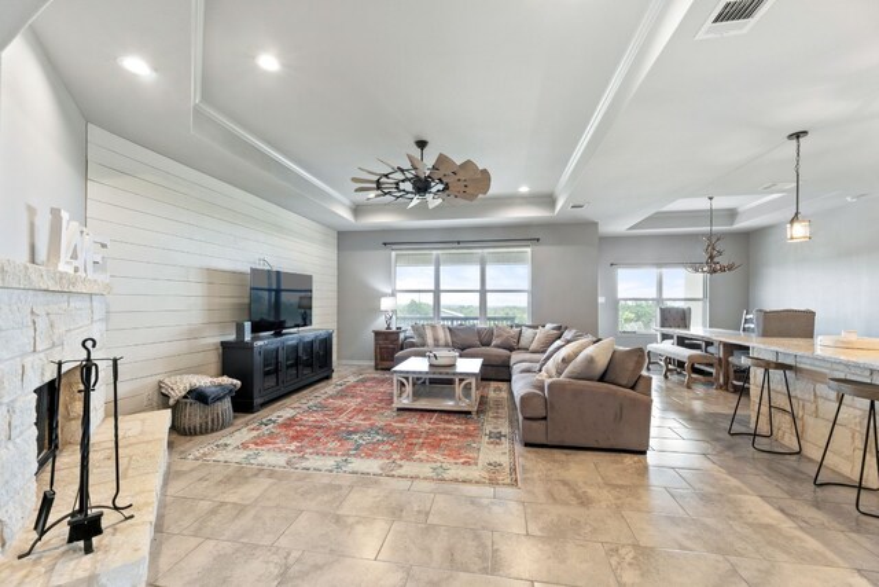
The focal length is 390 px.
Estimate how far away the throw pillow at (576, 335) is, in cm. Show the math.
Opposite edges: (561, 338), (591, 335)
Actual size ≈ 38.4 cm
Apparent size = √((591 − 561)² + (338 − 335)²) = 30 px
Distance = focal length × actual size ÷ apparent size = 390 × 38.4 ÷ 30 = 499.2 cm
